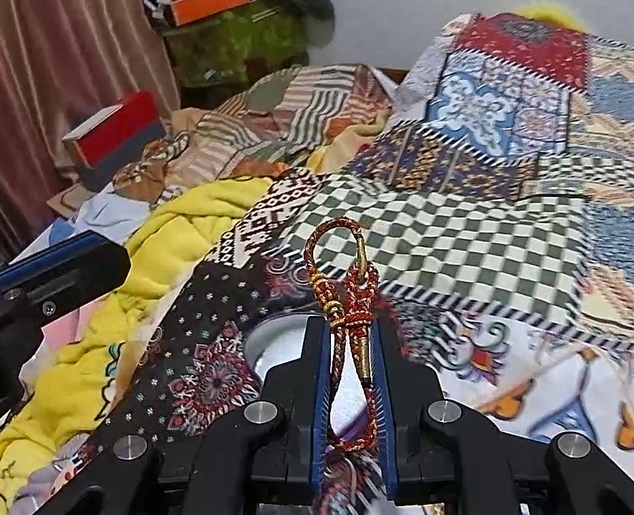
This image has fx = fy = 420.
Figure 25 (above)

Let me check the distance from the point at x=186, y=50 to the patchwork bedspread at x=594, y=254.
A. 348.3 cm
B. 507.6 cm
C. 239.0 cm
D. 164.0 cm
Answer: D. 164.0 cm
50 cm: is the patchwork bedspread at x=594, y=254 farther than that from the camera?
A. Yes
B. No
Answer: B. No
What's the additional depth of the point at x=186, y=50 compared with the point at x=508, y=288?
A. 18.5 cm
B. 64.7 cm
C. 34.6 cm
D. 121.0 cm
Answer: D. 121.0 cm
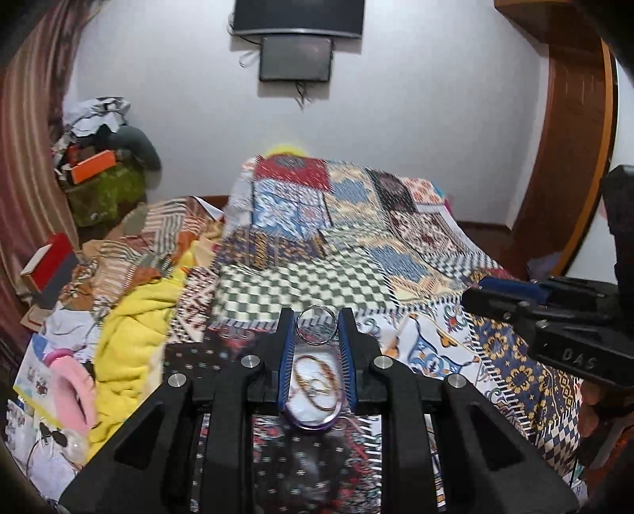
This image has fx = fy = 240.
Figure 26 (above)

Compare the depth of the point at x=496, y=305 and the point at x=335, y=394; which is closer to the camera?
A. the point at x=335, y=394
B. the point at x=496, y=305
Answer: B. the point at x=496, y=305
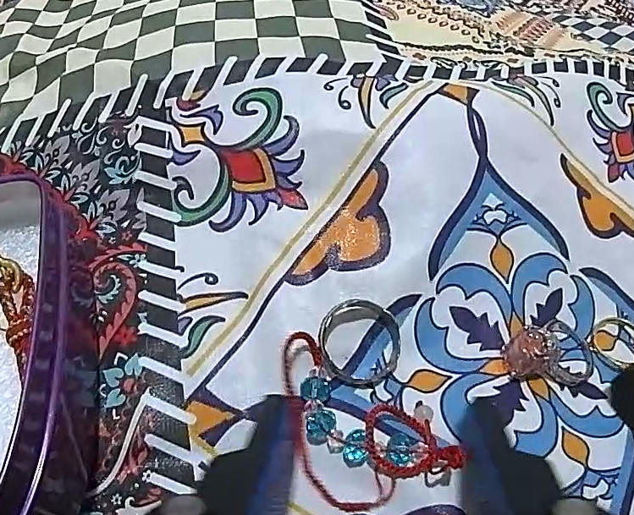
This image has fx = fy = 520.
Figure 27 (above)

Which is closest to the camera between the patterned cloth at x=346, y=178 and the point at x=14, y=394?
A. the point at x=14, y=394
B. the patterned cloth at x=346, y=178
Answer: A. the point at x=14, y=394
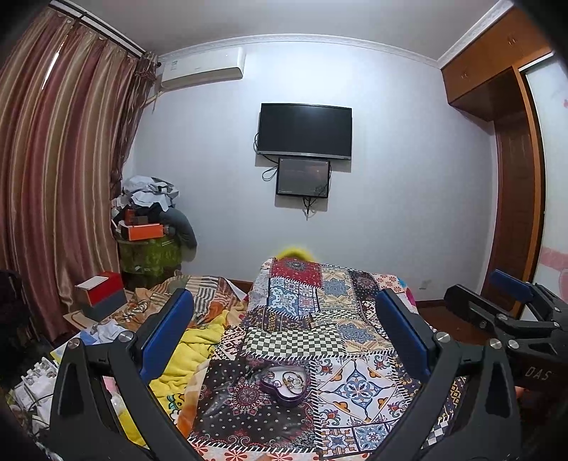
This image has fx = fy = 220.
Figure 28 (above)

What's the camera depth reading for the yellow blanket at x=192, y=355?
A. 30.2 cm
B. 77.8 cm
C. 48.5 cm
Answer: C. 48.5 cm
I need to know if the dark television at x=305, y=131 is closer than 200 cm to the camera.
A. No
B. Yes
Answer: B. Yes
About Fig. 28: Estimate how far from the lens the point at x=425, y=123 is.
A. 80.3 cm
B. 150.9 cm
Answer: B. 150.9 cm
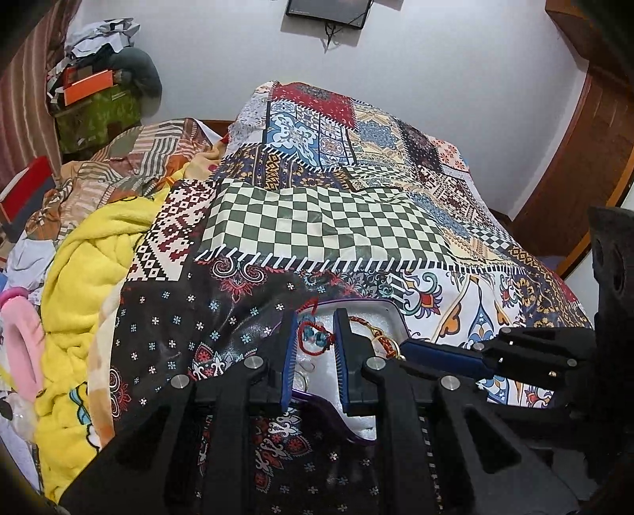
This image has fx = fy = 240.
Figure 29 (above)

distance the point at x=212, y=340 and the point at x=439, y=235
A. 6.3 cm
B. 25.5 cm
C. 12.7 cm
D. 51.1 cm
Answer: B. 25.5 cm
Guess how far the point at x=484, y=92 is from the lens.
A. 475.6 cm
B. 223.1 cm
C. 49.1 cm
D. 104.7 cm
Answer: D. 104.7 cm
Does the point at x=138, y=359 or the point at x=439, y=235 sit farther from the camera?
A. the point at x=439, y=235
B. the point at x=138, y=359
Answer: A. the point at x=439, y=235
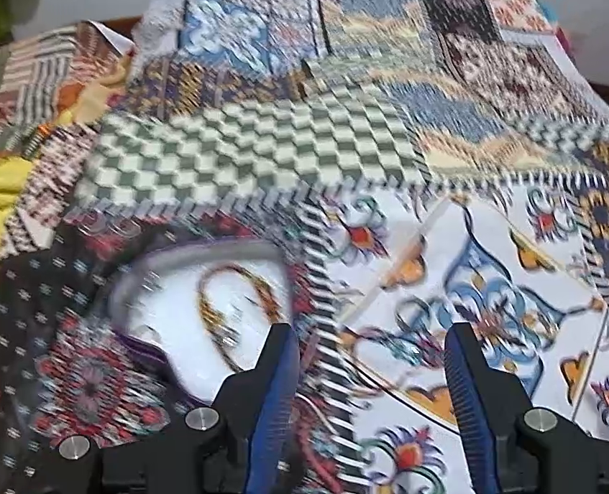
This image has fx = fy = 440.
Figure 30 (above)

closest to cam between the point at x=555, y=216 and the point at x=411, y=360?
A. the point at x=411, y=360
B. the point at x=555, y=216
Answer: A. the point at x=411, y=360
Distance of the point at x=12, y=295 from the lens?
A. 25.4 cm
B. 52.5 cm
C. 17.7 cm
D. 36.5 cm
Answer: A. 25.4 cm
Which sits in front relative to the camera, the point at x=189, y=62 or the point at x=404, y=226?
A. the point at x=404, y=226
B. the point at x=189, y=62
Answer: A. the point at x=404, y=226
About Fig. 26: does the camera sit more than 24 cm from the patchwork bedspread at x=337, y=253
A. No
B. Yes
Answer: B. Yes
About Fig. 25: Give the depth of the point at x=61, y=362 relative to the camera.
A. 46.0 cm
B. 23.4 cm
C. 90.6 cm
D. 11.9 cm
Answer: A. 46.0 cm
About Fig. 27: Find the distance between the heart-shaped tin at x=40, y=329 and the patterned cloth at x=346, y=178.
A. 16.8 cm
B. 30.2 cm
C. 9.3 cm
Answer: C. 9.3 cm
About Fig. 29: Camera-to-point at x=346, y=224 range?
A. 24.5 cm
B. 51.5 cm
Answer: A. 24.5 cm
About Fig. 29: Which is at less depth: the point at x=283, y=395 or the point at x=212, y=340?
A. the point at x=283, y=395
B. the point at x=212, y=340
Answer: A. the point at x=283, y=395
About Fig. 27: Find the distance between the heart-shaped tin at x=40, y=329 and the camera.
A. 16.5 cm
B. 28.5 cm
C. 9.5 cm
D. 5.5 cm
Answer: C. 9.5 cm
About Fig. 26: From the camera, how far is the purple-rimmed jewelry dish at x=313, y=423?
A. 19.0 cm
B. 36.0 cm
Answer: A. 19.0 cm
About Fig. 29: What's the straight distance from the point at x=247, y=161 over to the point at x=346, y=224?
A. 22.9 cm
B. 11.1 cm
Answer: A. 22.9 cm
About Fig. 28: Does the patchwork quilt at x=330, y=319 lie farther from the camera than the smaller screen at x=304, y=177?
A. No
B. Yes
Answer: A. No
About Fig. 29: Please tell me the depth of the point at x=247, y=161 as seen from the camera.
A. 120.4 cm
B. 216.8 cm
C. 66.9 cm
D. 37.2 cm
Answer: D. 37.2 cm
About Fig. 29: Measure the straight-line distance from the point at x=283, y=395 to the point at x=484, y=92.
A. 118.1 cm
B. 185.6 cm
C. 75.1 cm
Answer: B. 185.6 cm
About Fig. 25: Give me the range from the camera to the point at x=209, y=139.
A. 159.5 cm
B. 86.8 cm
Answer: B. 86.8 cm
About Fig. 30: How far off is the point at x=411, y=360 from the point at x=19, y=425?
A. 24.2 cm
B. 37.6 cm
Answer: A. 24.2 cm
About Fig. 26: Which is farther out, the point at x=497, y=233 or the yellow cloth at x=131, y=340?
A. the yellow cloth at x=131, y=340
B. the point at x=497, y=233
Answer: B. the point at x=497, y=233
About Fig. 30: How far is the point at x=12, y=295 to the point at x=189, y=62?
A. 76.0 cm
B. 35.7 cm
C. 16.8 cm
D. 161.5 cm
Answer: B. 35.7 cm
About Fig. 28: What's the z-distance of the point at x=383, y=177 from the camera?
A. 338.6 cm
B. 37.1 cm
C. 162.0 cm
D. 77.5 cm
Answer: C. 162.0 cm
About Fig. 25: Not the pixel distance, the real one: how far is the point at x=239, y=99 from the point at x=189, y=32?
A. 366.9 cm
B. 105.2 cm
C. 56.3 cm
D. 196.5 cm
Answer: C. 56.3 cm
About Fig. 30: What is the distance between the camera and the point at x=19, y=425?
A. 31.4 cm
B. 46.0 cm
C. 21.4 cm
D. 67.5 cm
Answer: C. 21.4 cm
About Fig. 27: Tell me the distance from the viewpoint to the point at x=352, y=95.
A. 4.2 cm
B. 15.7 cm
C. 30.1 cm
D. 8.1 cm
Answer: B. 15.7 cm
